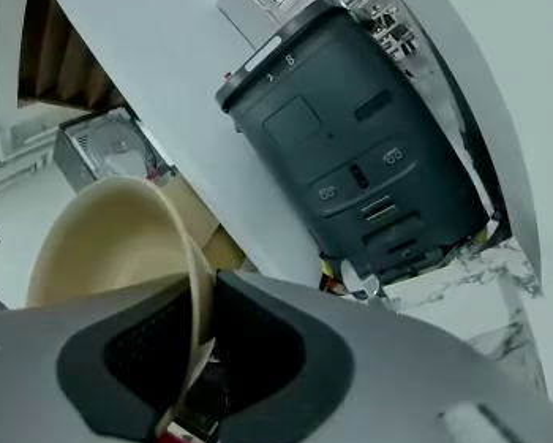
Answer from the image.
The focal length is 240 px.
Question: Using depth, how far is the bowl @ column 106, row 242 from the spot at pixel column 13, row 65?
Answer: 207.9 cm

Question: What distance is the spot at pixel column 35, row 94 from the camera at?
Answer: 121.7 cm

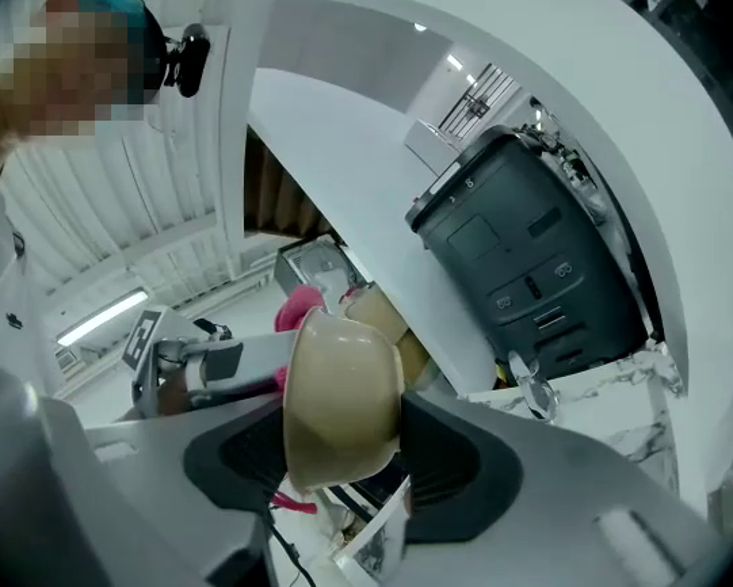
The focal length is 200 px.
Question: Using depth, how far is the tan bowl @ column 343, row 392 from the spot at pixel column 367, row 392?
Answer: 1.1 cm

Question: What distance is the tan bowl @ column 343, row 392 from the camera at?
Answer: 7.8 cm

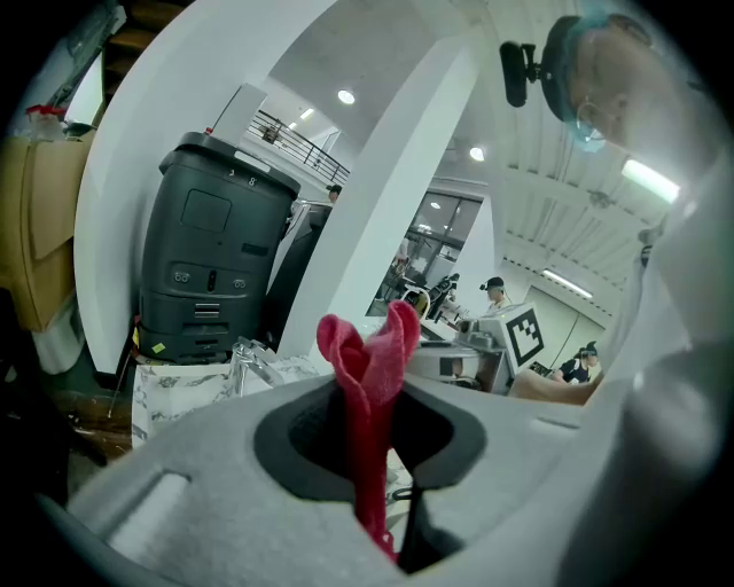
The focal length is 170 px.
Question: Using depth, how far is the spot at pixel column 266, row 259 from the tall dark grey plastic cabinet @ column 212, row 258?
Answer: 23.1 cm

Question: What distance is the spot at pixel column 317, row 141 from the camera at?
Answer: 427.8 cm

